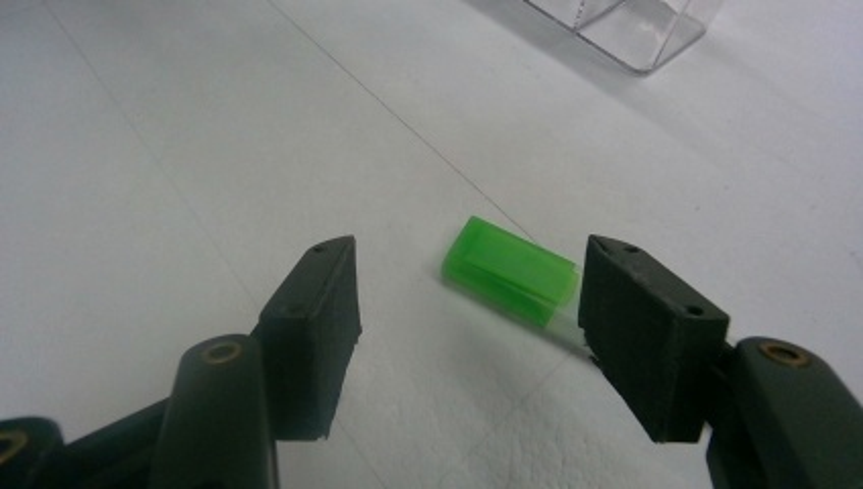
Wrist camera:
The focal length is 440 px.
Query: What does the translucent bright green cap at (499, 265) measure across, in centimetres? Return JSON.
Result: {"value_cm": 2.4}
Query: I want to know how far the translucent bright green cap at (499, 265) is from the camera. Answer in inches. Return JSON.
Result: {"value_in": 5.7}
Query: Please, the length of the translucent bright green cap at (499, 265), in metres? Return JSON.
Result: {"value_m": 0.041}
